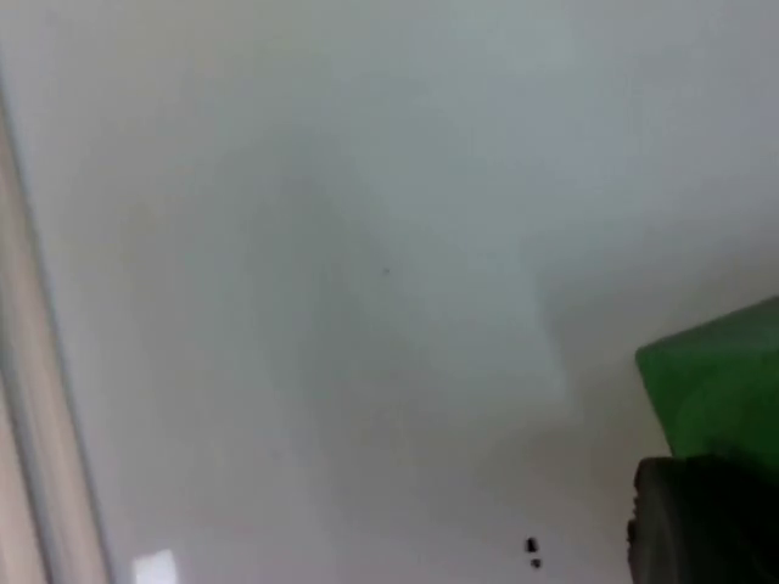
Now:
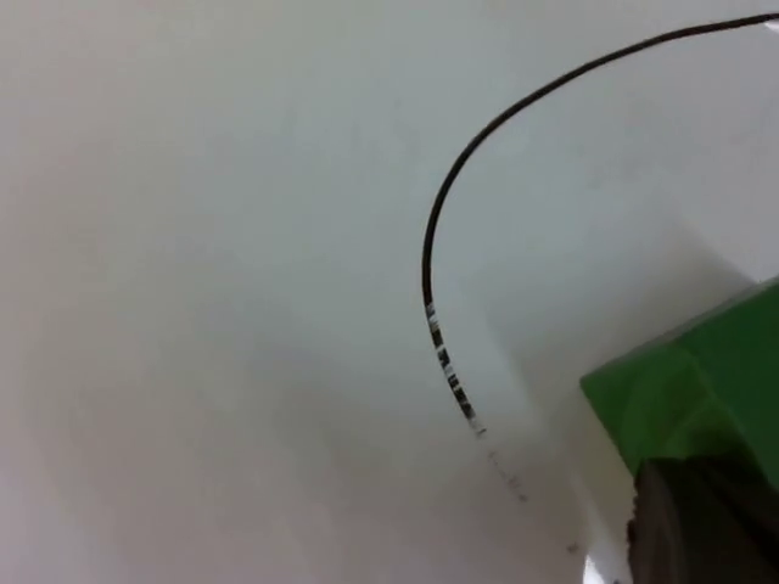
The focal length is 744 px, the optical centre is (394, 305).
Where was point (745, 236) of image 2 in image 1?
out of view
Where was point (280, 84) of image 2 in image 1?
out of view
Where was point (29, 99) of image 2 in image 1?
out of view
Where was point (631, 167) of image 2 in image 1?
out of view
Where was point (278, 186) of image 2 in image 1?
out of view
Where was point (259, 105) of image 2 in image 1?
out of view
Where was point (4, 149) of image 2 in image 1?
out of view
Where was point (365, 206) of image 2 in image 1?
out of view
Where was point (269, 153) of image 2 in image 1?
out of view
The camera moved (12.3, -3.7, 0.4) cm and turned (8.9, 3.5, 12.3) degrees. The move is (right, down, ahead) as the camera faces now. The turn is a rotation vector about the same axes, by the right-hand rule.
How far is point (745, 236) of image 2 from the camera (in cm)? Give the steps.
Match in image 1: out of view, so can't triangulate
Depth ≈ 18.5 cm
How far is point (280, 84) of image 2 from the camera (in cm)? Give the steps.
Match in image 1: out of view, so can't triangulate
Depth ≈ 18.7 cm
